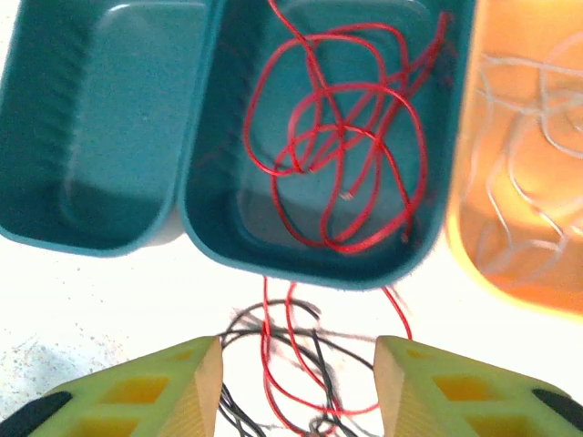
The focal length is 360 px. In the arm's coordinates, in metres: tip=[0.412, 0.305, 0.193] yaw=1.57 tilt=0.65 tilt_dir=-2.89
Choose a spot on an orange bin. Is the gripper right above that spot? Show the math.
Orange bin: at (515, 209)
Going straight down, the gripper lands at: (342, 307)
Error right in the picture: about 0.123 m
Error up in the picture: about 0.066 m
Picture right, in the arm's axes = (cos(yaw), sin(yaw)) = (cos(1.57), sin(1.57)) = (0.001, 1.000)
Picture up, in the arm's axes = (-sin(yaw), cos(yaw)) = (-1.000, 0.001)
Move = error right * picture right + error up * picture up = 0.123 * (0.001, 1.000) + 0.066 * (-1.000, 0.001) = (-0.066, 0.123) m
Goal = tip + move = (0.412, 0.305) + (-0.066, 0.123) = (0.346, 0.428) m
Length of the move = sqrt((-0.066)^2 + 0.123^2) = 0.140 m
Lined up (within 0.02 m)? 0.140 >= 0.02, so no
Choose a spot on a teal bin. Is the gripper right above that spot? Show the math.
Teal bin: at (126, 95)
Going straight down, the gripper lands at: (342, 307)
Error right in the picture: about -0.186 m
Error up in the picture: about 0.188 m
Picture right, in the arm's axes = (cos(yaw), sin(yaw)) = (cos(1.57), sin(1.57)) = (0.001, 1.000)
Picture up, in the arm's axes = (-sin(yaw), cos(yaw)) = (-1.000, 0.001)
Move = error right * picture right + error up * picture up = -0.186 * (0.001, 1.000) + 0.188 * (-1.000, 0.001) = (-0.188, -0.186) m
Goal = tip + move = (0.412, 0.305) + (-0.188, -0.186) = (0.224, 0.119) m
Length of the move = sqrt((-0.188)^2 + (-0.186)^2) = 0.264 m
Lined up (within 0.02 m)? 0.264 >= 0.02, so no
